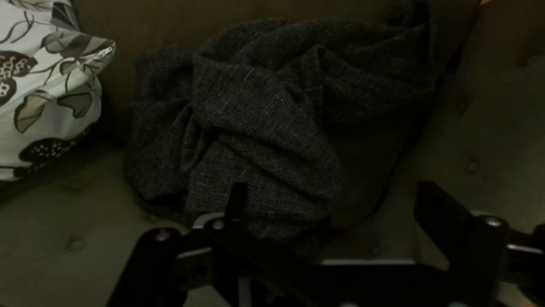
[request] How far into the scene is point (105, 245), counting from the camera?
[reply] Close to 20.1 in.
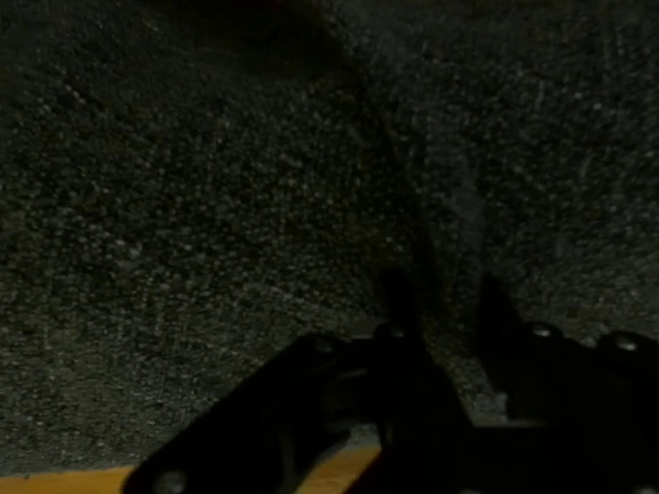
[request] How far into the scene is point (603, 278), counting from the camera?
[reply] Close to 6.5 in.
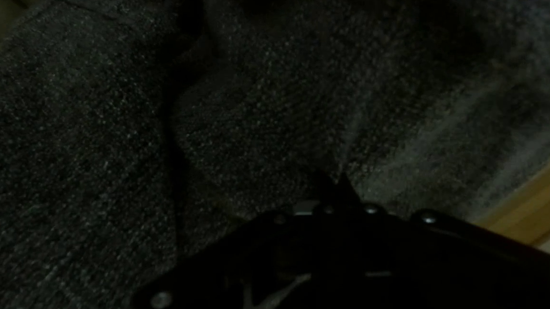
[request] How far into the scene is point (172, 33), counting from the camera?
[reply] Close to 9.3 in.
